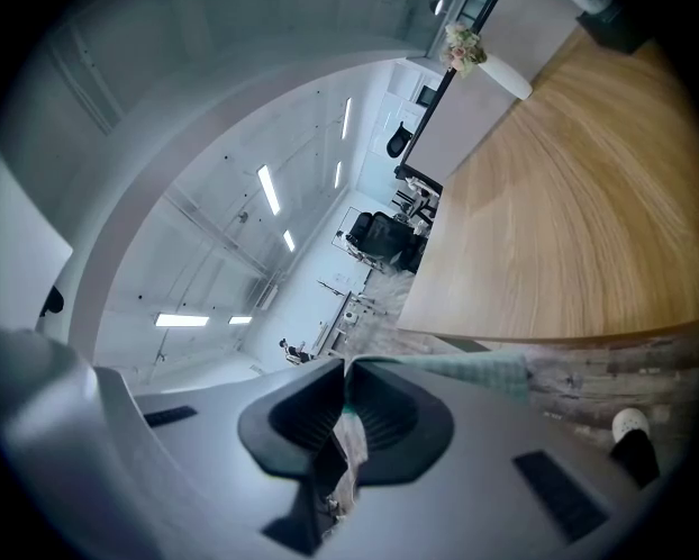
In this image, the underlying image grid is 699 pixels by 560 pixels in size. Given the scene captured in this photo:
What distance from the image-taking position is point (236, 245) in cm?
337.2

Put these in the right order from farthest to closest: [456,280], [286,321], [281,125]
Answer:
[286,321] → [281,125] → [456,280]

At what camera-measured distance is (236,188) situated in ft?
8.76

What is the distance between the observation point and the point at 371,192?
19.214ft

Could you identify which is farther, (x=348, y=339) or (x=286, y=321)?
(x=286, y=321)

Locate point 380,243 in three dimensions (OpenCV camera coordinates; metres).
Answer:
(0.321, -0.379, 1.714)

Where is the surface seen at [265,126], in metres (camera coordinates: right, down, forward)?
(-1.604, -2.921, 2.339)

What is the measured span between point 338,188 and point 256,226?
11.113 feet

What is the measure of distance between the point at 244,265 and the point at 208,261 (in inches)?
45.78

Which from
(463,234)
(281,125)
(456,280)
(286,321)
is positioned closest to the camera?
(456,280)

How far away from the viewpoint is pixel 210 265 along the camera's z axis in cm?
291.5

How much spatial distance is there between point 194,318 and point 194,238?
4.350ft

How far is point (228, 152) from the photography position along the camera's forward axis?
204.0 centimetres

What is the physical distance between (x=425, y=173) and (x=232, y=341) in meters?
6.41

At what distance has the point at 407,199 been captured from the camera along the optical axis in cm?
500.6

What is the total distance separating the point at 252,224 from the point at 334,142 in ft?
12.15

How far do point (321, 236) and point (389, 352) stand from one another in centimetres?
452.0

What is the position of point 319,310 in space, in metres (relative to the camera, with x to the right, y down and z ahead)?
(-0.953, 0.993, 5.334)

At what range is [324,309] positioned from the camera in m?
5.34

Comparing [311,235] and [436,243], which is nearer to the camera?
[436,243]

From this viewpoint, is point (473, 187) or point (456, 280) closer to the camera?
point (456, 280)

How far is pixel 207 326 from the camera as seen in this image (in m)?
3.44

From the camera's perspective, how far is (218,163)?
78.76 inches
